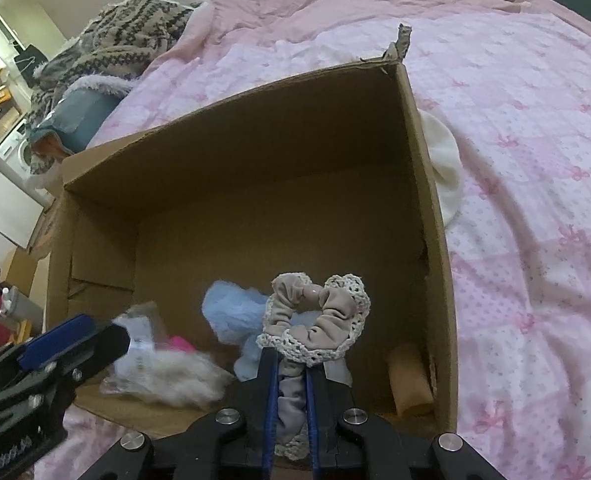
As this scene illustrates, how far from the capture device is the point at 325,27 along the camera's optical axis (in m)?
0.723

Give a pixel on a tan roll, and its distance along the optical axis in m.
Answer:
[409, 379], 0.154 m

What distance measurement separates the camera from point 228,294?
0.178 meters

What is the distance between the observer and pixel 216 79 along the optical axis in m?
0.595

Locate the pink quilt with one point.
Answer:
(571,235)

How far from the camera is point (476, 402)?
147 mm

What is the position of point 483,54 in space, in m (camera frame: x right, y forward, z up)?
(0.323, 0.388, 0.339)

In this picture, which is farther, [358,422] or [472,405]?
[472,405]

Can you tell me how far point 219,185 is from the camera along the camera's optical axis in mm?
256

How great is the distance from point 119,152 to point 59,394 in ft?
0.547

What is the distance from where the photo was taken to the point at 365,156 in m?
0.214

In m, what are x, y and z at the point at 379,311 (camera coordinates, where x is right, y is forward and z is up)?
(0.056, 0.195, -0.047)

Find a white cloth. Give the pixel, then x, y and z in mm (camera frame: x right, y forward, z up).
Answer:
[444,160], at (133, 247, 75)

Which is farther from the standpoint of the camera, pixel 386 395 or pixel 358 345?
pixel 358 345

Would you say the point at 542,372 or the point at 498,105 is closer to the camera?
the point at 542,372

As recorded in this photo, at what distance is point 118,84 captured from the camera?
0.559 metres

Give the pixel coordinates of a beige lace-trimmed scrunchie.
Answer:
[317, 314]

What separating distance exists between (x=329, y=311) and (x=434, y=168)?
0.199 m

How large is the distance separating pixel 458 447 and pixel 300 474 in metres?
0.150

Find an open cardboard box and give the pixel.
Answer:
[427, 215]

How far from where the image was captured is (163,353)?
187 mm

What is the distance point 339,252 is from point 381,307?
0.050 m
